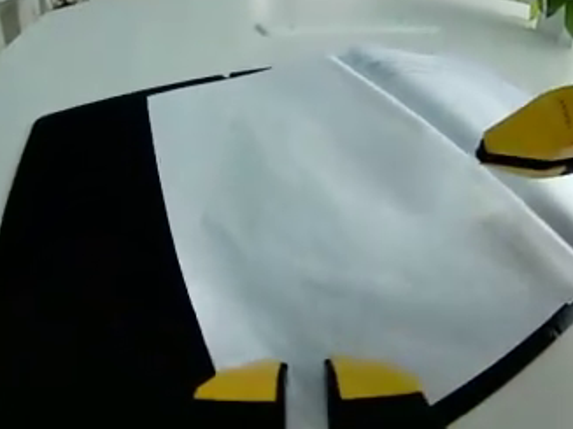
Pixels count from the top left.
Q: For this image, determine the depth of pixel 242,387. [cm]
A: 9.3 cm
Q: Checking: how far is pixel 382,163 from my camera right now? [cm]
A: 21.7 cm
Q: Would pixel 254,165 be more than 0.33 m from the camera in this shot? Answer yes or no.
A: No
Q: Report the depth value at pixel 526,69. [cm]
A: 40.8 cm
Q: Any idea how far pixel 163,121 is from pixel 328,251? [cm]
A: 16.8 cm
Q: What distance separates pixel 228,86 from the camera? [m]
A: 0.301 m
